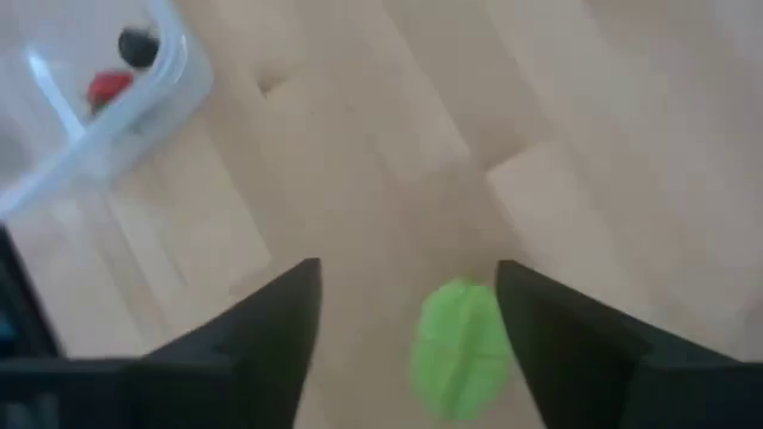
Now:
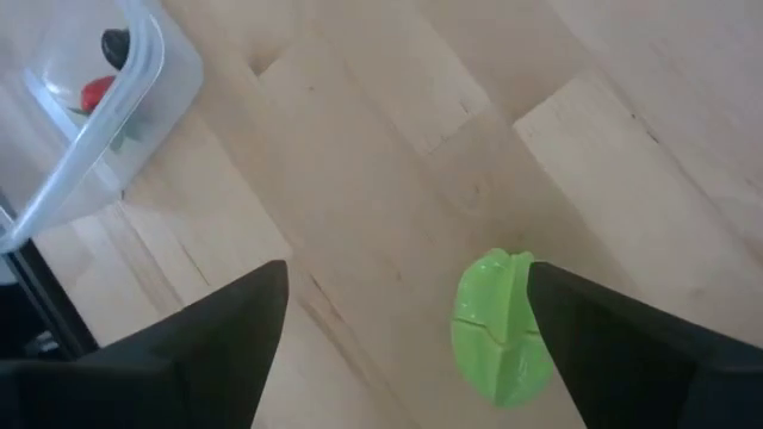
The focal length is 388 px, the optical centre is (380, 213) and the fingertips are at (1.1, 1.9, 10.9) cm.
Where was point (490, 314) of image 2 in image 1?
[448, 336]
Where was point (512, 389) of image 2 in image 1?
[460, 406]
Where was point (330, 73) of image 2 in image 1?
[330, 102]
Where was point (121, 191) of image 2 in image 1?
[109, 180]
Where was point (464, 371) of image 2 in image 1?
[419, 384]
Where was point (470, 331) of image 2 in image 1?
[430, 348]
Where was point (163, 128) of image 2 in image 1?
[166, 127]
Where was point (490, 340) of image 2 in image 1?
[446, 359]
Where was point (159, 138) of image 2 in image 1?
[159, 136]
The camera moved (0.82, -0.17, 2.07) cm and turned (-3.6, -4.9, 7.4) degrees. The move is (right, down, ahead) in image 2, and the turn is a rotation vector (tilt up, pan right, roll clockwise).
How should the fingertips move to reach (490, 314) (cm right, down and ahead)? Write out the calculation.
Match in image 1: (448, 336)
Lens distortion: small
With the camera's turn undone = (448, 336) rotated by (3.6, 4.9, -7.4) degrees = (495, 300)
Disparity in y = 300 − 314 = -14 px
Pixels from centre = 300 − 213 = 87 px
Depth = (focal length × move down − pixels from centre × move ahead) / disparity = (388 × (-0.17) − 87 × 2.07) / (-14) = (-65.96 − 180.09) / (-14) = -246.05 / (-14) = 17.6 cm
Right of the camera = (x − centre x) × depth / focal length = (490 − 380) × 17.6 / 388 = 5.0 cm
Down from the camera = (y − centre y) × depth / focal length = (314 − 213) × 17.6 / 388 = 4.6 cm
From the fingertips = (right, down, depth) − fingertips = (5.0, 4.6, 17.6) − (1.1, 1.9, 10.9) = (3.9, 2.7, 6.7) cm
Would the fingertips close on that exact spot? no
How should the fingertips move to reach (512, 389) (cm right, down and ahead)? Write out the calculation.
Match in image 1: (460, 406)
Lens distortion: small
With the camera's turn undone = (460, 406) rotated by (3.6, 4.9, -7.4) degrees = (515, 367)
Disparity in y = 367 − 389 = -22 px
Pixels from centre = 367 − 213 = 154 px
Depth = (focal length × move down − pixels from centre × move ahead) / disparity = (388 × (-0.17) − 154 × 2.07) / (-22) = (-65.96 − 318.78) / (-22) = -384.74 / (-22) = 17.5 cm
Right of the camera = (x − centre x) × depth / focal length = (512 − 380) × 17.5 / 388 = 6.0 cm
Down from the camera = (y − centre y) × depth / focal length = (389 − 213) × 17.5 / 388 = 7.9 cm
From the fingertips = (right, down, depth) − fingertips = (6.0, 7.9, 17.5) − (1.1, 1.9, 10.9) = (4.9, 6.0, 6.6) cm
Would the fingertips close on that exact spot? no
